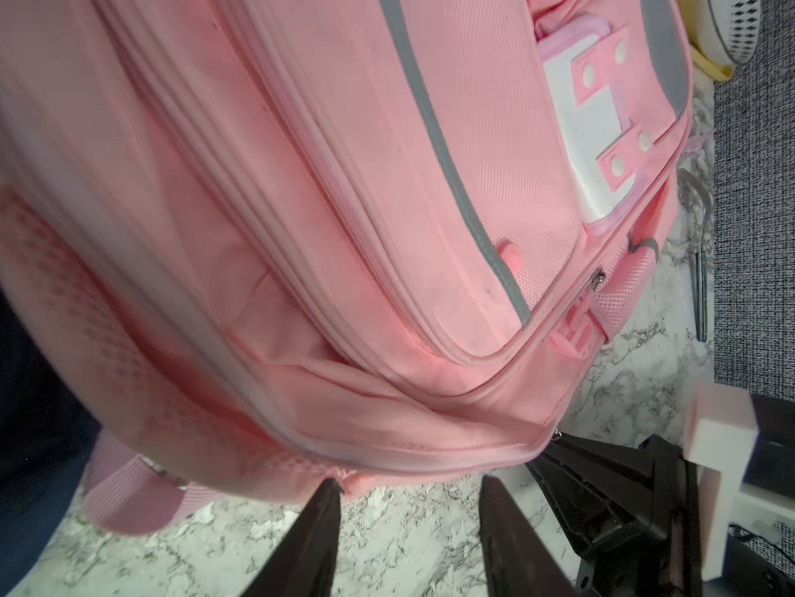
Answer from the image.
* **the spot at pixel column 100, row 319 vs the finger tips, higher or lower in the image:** higher
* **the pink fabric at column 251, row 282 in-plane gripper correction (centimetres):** 4.7 left, 4.4 up
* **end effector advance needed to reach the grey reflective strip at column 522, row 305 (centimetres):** 9.4
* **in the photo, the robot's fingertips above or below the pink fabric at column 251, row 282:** below
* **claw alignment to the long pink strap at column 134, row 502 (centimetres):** 10.8 left, 4.2 down
